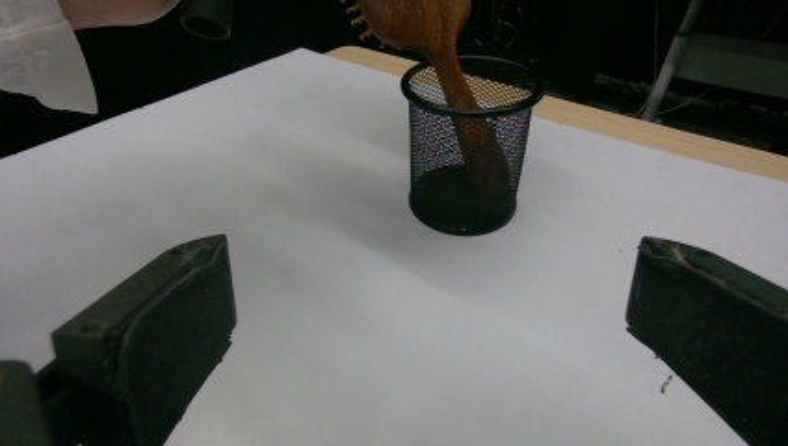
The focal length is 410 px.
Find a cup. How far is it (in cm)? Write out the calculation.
Position in the image: (461, 209)
Edges: (472, 56), (472, 235)
Span in pixels = 235 - 56 = 179 px
Real span: about 12.5 cm
Distance from the camera = focal length * real span / span in pixels = 410 * 12.5 / 179 = 28.6 cm
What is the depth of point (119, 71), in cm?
72.2
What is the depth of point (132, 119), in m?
0.450
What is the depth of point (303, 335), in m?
0.234
